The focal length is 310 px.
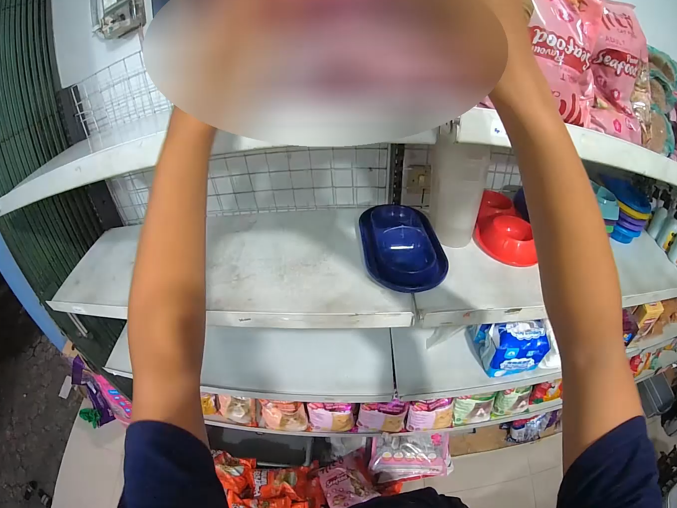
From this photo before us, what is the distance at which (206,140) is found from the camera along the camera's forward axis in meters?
0.188

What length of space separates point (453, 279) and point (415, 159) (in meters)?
0.373

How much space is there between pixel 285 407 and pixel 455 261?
61.6 cm

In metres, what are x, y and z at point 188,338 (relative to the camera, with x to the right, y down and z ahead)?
(-0.123, 0.067, 0.221)

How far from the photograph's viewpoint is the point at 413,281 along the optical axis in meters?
0.513

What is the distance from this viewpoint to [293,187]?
0.758 m

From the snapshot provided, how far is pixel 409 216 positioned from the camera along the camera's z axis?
628 millimetres

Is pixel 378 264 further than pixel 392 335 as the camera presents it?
No

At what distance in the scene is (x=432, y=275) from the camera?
20.26 inches

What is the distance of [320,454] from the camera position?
3.836 ft

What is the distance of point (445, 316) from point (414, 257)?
0.127 metres

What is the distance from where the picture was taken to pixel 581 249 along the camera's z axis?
0.537 ft

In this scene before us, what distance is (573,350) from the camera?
0.199 m

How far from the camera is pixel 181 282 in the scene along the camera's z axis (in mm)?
196

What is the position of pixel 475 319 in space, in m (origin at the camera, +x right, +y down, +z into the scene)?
(0.220, 0.102, 0.449)

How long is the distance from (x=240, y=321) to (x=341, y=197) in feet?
1.519

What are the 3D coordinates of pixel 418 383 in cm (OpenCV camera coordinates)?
(19.3, 30.8, 66.9)

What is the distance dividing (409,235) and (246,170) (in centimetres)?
43.8

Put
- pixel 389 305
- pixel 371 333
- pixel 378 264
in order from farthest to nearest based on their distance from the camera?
pixel 371 333
pixel 378 264
pixel 389 305

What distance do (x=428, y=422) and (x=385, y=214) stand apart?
624mm

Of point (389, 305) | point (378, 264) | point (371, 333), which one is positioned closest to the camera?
point (389, 305)

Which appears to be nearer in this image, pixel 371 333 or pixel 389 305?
pixel 389 305
